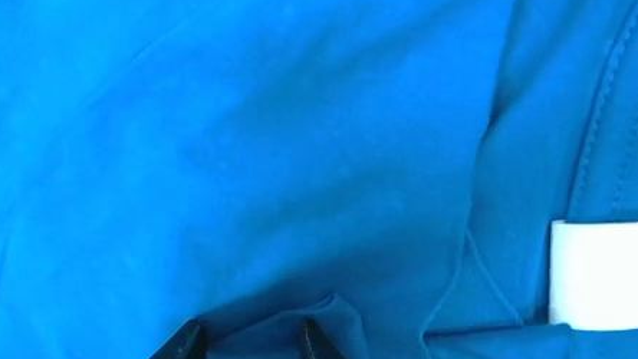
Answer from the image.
Which way should the blue cloth at x=104, y=128 be pushed to move it toward the nearest side edge of the photo, left or right?
Answer: left
Which side of centre, left or right, is the only one the white tag at x=611, y=270 is absent from?
Answer: left
Which way should a virtual pan shift the view, left or right, so that the blue cloth at x=104, y=128 drifts toward the centre?
Answer: left
